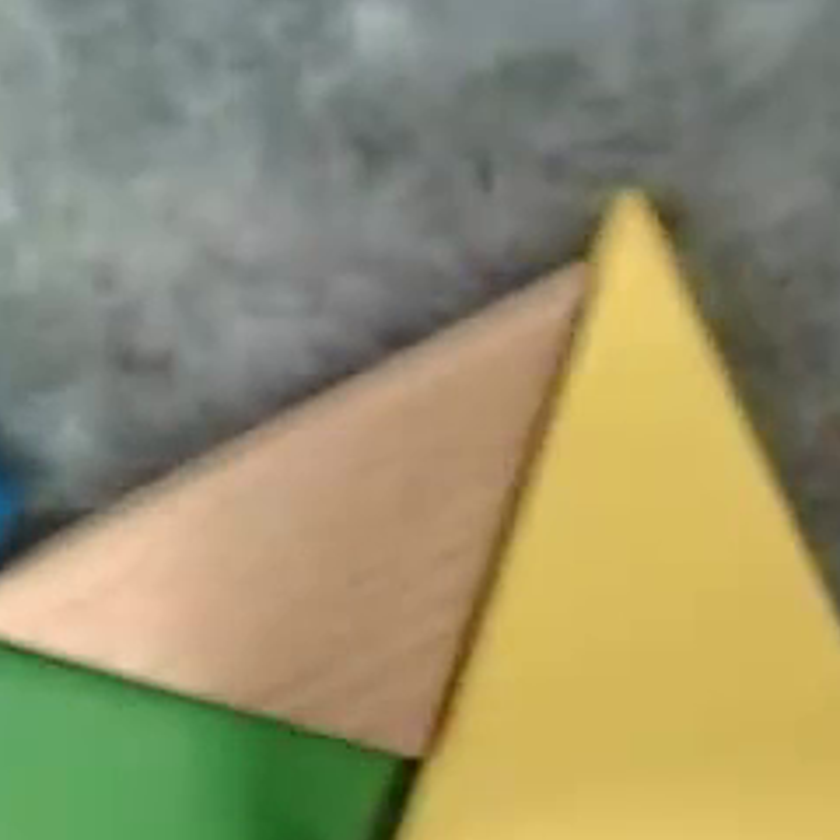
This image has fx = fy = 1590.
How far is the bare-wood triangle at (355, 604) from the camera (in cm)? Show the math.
Real size ≈ 2.5 cm
Endpoints: (262, 428), (427, 741)
Size in pixels = sqrt((427 - 262)^2 + (741 - 428)^2) = 354 px
Distance = focal length * real size / size in pixels = 1590 * 2.5 / 354 = 11.2 cm
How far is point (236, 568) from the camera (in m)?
0.10
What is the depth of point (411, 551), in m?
0.10
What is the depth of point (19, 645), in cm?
10.9
